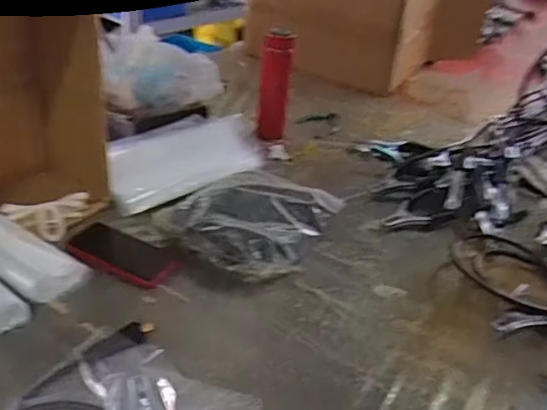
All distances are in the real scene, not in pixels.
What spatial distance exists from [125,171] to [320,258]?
39.4cm

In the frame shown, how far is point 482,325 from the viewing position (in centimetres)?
82.9

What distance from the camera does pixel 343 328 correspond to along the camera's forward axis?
2.618ft

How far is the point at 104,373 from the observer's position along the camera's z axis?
670 mm

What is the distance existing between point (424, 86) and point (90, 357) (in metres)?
1.51

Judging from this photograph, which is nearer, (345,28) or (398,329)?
(398,329)

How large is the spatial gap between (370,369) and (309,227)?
27.5cm

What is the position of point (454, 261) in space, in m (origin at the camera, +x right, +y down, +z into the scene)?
(0.281, 0.088, 0.895)

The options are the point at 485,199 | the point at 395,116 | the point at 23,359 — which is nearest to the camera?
the point at 23,359

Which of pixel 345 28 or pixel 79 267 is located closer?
pixel 79 267

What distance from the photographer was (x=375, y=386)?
72.2cm

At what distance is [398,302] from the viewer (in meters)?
0.85

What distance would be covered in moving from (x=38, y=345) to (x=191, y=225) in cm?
28.3

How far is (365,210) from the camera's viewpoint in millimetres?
1094

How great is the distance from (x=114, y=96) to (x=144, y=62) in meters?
0.11

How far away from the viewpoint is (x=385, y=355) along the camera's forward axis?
774mm

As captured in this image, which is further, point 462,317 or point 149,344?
point 462,317

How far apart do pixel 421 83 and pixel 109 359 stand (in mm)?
1493

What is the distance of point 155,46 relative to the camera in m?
1.17

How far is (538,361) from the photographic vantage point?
2.558ft

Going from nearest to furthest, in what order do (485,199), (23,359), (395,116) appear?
(23,359) < (485,199) < (395,116)

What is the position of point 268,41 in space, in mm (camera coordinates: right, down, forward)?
(-11, -341, 1203)

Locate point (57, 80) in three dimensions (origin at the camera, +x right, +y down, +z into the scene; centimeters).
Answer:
(-36.1, -20.7, 96.4)
